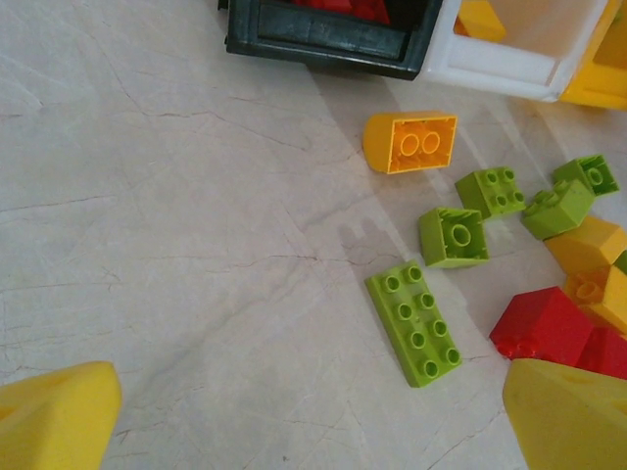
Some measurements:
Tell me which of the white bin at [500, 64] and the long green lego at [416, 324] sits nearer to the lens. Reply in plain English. The long green lego sits closer.
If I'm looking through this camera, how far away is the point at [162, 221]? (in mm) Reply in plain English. 192 mm from the camera.
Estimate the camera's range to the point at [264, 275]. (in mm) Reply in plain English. Somewhere near 200 mm.
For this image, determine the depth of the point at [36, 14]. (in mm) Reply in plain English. Its depth is about 204 mm.
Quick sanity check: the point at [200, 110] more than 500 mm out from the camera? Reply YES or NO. NO
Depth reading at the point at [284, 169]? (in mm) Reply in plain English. I'd estimate 223 mm.
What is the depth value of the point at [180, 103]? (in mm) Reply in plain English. Its depth is about 215 mm.
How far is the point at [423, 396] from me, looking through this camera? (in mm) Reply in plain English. Close to 207 mm.
